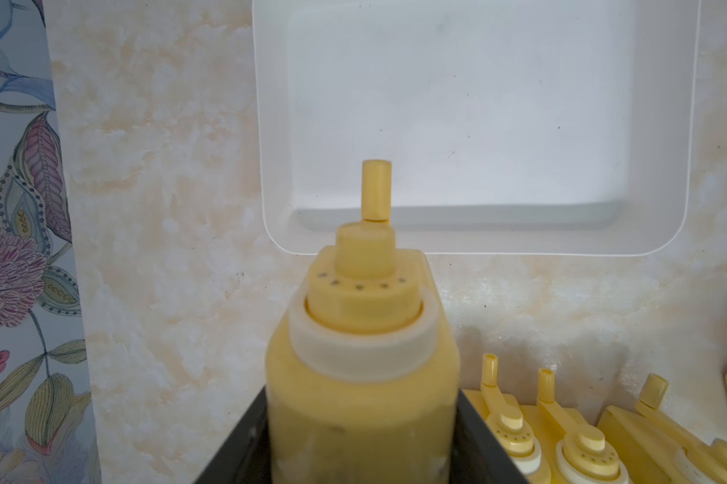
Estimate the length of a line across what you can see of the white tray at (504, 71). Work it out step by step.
Physical size ≈ 27.2 cm
Opposite edges: (258, 103), (691, 103)
Apparent size = 691 - 258 = 433 px
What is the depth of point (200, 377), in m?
0.295
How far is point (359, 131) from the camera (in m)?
0.247
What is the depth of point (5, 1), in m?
0.307
